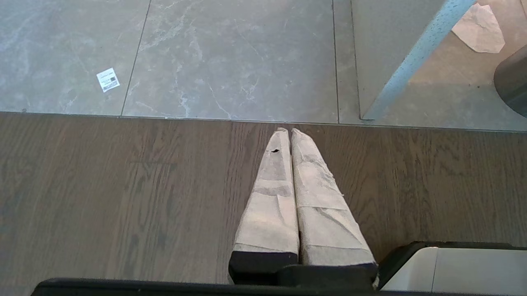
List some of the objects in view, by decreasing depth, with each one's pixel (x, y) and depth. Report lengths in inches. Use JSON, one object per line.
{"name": "crumpled paper", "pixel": [479, 28], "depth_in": 34.0}
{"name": "white paper label", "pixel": [108, 79], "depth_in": 32.4}

